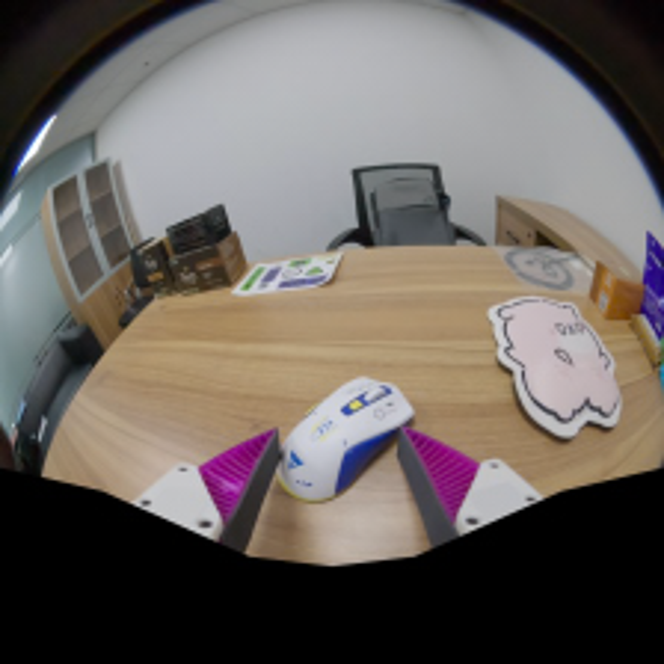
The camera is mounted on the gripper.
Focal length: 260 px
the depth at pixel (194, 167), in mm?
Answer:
Around 1534 mm.
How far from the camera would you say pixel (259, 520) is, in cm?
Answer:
That's 15.7 cm.
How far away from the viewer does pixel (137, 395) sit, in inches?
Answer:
About 11.7 in from the camera.
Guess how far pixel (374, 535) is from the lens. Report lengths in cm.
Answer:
About 13.7 cm.
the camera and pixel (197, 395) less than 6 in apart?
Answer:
nope
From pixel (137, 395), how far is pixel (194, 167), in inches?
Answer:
Estimated: 80.4 in.
